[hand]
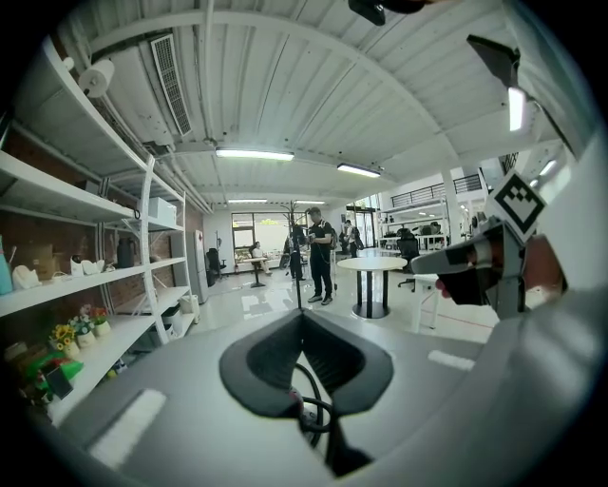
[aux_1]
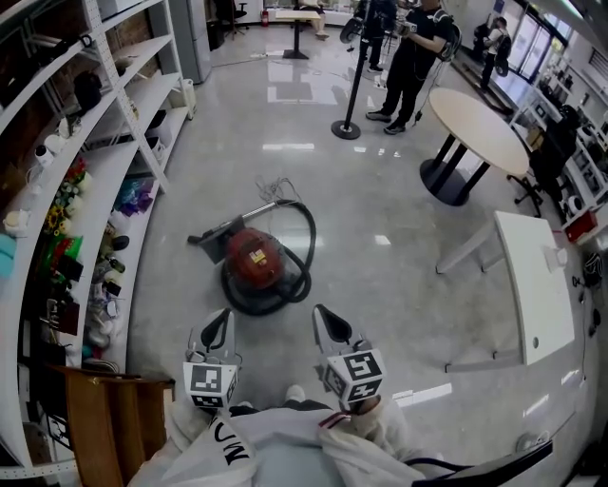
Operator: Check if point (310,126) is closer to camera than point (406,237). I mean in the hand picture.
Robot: yes
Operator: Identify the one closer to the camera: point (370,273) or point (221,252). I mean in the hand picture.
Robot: point (370,273)
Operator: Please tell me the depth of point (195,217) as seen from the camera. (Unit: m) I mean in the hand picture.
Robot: 3.95 metres
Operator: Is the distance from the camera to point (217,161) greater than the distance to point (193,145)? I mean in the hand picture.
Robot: yes
